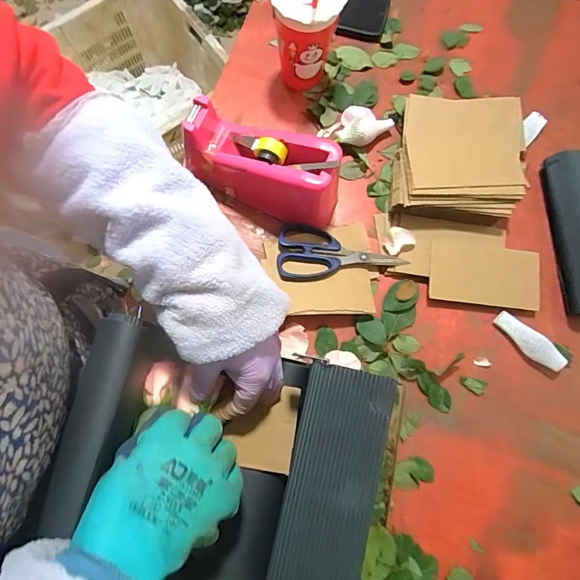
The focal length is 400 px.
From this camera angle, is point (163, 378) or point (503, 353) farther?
point (503, 353)

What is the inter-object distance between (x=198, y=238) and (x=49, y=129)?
12.2 centimetres

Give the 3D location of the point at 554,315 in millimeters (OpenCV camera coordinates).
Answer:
(338, 33, 523)

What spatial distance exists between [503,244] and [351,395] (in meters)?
0.347

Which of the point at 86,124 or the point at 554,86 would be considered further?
the point at 554,86

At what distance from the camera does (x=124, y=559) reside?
0.832ft

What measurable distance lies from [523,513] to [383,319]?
0.267 metres

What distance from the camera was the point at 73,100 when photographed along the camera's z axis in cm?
27.9

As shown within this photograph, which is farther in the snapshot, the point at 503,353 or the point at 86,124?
the point at 503,353

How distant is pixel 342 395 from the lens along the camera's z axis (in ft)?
1.036

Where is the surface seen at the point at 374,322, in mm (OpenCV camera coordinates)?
(106, 40, 505)

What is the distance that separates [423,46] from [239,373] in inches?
22.56

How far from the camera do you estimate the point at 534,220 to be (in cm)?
55.1

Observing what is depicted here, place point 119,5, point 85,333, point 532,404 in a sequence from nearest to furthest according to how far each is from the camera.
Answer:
point 85,333, point 532,404, point 119,5

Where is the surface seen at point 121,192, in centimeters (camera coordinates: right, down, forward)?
(-12.1, -7.0, 28.5)

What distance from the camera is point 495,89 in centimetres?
58.9

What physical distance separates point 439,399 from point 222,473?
0.986 feet

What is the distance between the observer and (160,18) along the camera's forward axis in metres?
1.195

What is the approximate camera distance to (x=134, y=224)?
28.8cm

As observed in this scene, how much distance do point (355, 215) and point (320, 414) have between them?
311 mm

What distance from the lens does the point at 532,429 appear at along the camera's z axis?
0.494 m

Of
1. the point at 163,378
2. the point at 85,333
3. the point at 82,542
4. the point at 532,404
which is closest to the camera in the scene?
the point at 82,542

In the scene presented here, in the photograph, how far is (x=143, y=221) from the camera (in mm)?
287
